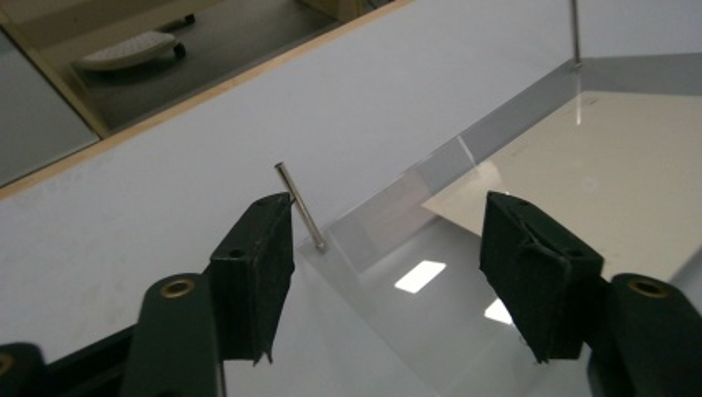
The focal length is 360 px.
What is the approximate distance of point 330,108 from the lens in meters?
0.348

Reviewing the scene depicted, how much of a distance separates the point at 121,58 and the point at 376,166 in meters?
1.648

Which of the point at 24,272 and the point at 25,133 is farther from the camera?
the point at 25,133

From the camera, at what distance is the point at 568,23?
40.0 centimetres

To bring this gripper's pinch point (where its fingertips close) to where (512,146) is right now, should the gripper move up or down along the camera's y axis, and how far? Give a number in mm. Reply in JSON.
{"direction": "up", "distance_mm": 49}

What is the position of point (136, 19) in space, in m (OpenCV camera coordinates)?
(-0.678, -0.570, 1.131)

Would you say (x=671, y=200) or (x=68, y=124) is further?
(x=68, y=124)

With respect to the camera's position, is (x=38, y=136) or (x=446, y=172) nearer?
(x=446, y=172)

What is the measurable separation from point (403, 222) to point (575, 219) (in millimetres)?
114

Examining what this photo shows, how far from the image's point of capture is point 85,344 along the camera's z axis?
226 mm

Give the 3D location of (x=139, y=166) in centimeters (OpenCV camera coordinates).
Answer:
(-19.2, -2.9, 32.6)

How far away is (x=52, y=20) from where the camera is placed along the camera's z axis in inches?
39.73

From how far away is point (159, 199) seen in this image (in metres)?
0.298

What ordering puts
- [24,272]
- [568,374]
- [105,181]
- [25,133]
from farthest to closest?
[25,133]
[105,181]
[24,272]
[568,374]

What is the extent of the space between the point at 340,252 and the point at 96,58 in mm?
1753

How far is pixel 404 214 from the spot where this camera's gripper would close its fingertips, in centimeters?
15.5

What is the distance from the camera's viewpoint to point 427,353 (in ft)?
0.666

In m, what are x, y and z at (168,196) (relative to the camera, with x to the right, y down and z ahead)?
(-0.152, -0.001, 0.299)

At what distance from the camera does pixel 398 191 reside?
0.912ft

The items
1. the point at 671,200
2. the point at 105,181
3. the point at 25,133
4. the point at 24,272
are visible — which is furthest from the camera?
the point at 25,133

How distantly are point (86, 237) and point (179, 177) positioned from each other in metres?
0.083

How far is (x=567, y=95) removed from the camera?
1.067ft

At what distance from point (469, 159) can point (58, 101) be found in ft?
4.282

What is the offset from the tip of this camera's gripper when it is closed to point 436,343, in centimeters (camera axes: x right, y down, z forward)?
(3.9, 7.7, 9.4)

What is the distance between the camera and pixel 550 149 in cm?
28.2

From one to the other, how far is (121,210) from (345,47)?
0.944ft

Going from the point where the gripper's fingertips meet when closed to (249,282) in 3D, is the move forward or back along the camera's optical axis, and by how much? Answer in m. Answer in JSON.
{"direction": "back", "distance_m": 0.042}
